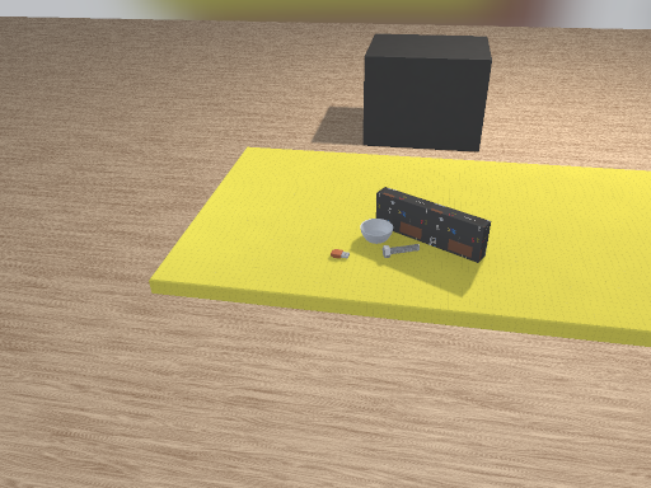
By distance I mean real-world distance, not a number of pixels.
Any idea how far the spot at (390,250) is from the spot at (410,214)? 8 cm.
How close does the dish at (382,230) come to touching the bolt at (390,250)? 2 cm.
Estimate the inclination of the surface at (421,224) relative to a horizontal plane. 90 degrees.
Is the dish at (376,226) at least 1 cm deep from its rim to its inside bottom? Yes.
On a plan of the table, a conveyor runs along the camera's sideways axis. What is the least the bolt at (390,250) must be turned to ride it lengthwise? 12 degrees.
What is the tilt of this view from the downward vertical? 56 degrees.
